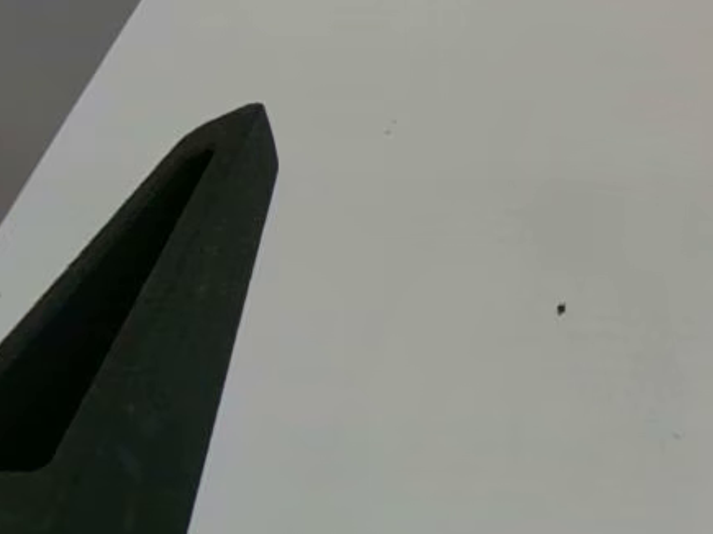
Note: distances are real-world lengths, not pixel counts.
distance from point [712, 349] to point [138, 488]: 28.4 cm.
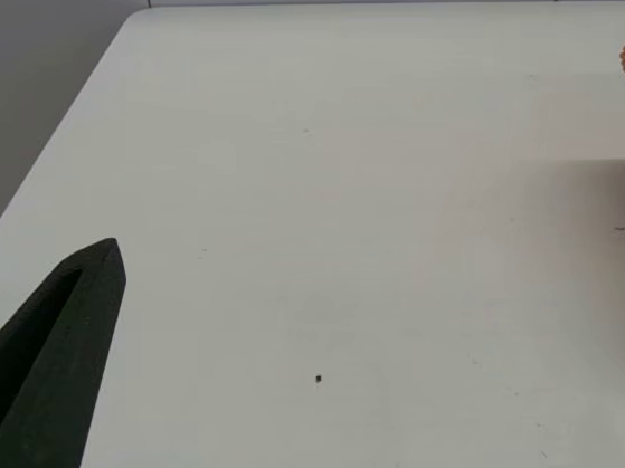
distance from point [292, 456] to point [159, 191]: 22.9 cm.
